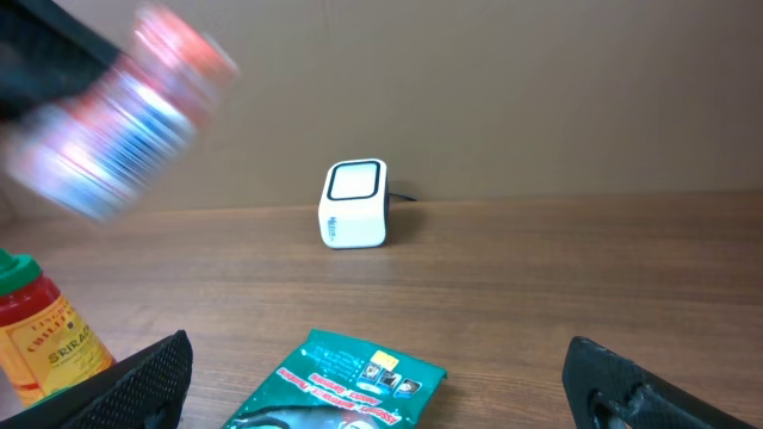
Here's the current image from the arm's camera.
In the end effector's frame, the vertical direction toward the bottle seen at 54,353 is down.
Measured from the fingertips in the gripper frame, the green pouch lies 3 centimetres to the left, 18 centimetres down and 15 centimetres forward.
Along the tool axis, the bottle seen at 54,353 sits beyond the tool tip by 13 centimetres.
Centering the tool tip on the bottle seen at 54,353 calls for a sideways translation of 23 centimetres to the left.
